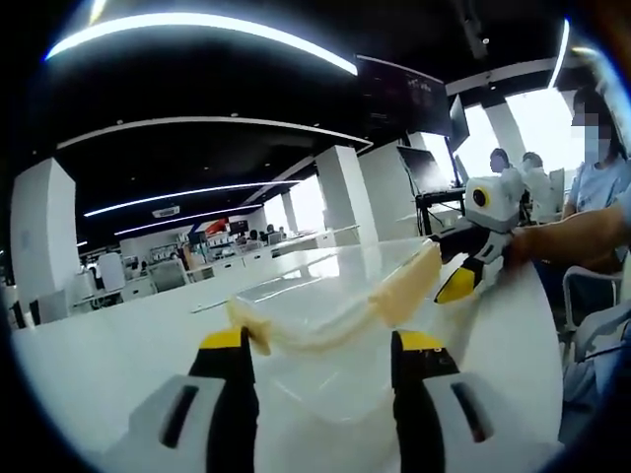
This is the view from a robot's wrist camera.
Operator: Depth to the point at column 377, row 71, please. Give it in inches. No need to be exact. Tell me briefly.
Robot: The point at column 377, row 71 has a depth from the camera of 27 inches.
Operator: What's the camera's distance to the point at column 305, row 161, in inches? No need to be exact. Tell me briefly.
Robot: The point at column 305, row 161 appears at a camera distance of 199 inches.
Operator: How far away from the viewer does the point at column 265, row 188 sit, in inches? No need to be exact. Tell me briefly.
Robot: The depth of the point at column 265, row 188 is 229 inches.
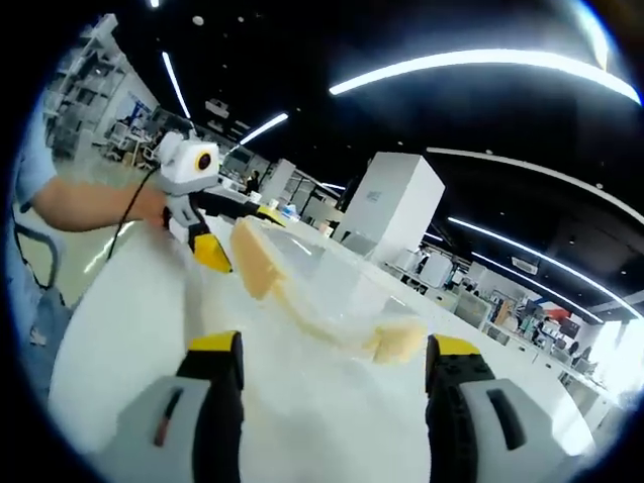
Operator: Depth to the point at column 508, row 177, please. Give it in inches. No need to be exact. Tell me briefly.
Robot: The point at column 508, row 177 has a depth from the camera of 86 inches.
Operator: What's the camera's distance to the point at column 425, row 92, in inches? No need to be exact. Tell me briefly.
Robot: The point at column 425, row 92 appears at a camera distance of 76 inches.
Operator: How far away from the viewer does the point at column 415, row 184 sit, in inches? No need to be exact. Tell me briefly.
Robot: The depth of the point at column 415, row 184 is 122 inches.
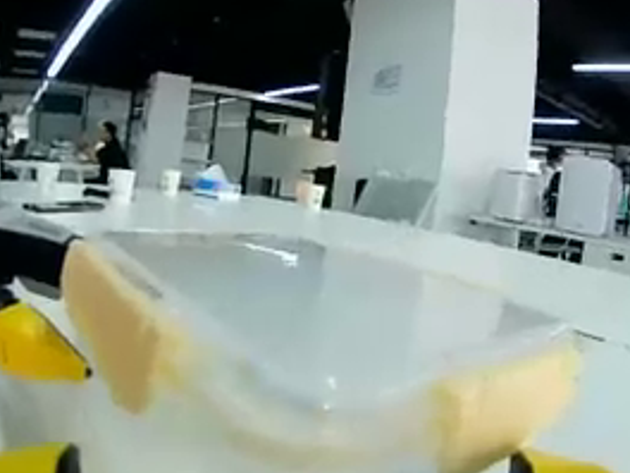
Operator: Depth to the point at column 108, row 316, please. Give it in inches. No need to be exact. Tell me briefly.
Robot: The point at column 108, row 316 has a depth from the camera of 5 inches.
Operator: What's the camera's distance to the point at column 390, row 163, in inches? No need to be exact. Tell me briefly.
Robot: The point at column 390, row 163 appears at a camera distance of 133 inches.
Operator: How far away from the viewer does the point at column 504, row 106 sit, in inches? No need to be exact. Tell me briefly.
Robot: The depth of the point at column 504, row 106 is 131 inches.
